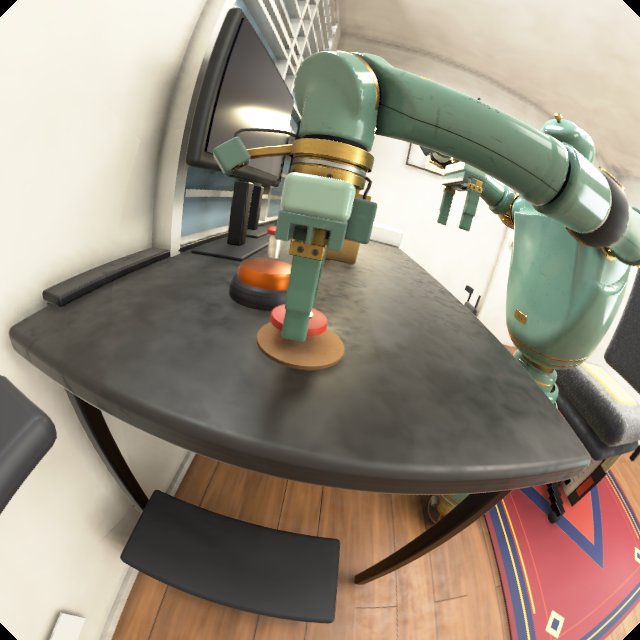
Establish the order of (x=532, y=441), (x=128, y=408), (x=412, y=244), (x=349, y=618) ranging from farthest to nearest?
1. (x=412, y=244)
2. (x=349, y=618)
3. (x=532, y=441)
4. (x=128, y=408)

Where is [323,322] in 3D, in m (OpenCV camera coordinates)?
(0.003, 0.002, 0.252)

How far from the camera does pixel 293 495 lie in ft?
2.54

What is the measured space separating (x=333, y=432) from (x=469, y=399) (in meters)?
0.15

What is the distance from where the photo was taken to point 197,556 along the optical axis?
11.38 inches

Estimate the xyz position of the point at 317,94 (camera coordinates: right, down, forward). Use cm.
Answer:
(-0.2, -17.0, 15.0)

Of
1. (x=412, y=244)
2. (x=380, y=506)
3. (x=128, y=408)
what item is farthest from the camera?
(x=412, y=244)

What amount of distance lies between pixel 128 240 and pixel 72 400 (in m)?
0.28

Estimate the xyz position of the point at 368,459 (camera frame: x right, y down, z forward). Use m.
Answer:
(0.031, 0.090, 0.154)

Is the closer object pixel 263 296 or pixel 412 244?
pixel 263 296

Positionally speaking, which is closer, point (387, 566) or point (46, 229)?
point (46, 229)

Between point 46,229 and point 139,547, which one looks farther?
point 139,547

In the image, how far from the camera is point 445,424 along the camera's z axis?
0.634 ft

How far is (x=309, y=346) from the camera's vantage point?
0.26 metres

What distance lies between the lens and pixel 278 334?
268 mm

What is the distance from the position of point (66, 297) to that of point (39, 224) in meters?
0.10

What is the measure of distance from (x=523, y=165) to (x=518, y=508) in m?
1.31

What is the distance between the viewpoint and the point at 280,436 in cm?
15.9

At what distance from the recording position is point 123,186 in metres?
0.31

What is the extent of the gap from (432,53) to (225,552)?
3171 millimetres

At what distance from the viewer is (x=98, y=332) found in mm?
201

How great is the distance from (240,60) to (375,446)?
1.780 feet

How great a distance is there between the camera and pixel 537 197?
0.15m
